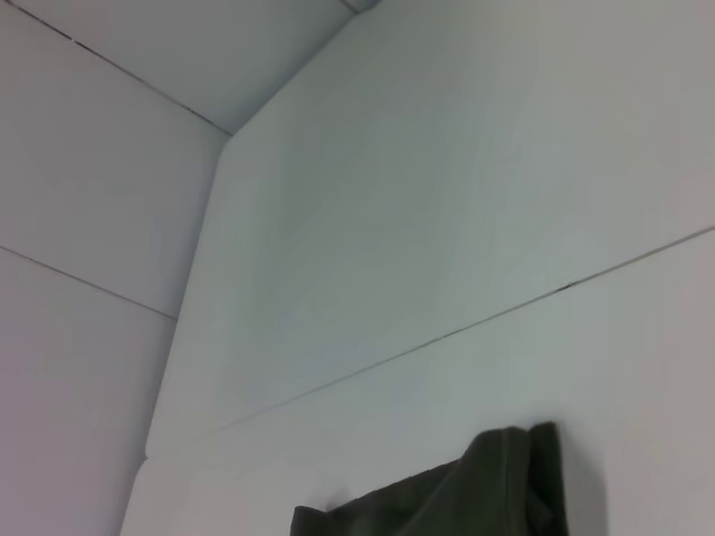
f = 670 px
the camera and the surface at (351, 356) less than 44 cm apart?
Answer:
No.
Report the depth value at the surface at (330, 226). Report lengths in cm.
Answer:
77.9 cm.
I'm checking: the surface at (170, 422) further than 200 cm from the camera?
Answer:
No.
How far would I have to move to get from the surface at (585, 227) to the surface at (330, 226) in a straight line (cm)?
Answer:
36.2 cm.
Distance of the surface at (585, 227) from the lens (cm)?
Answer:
47.5 cm.
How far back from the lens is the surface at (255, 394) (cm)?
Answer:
75.2 cm.
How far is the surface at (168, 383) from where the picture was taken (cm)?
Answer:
97.7 cm.
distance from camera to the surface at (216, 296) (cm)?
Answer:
96.6 cm.
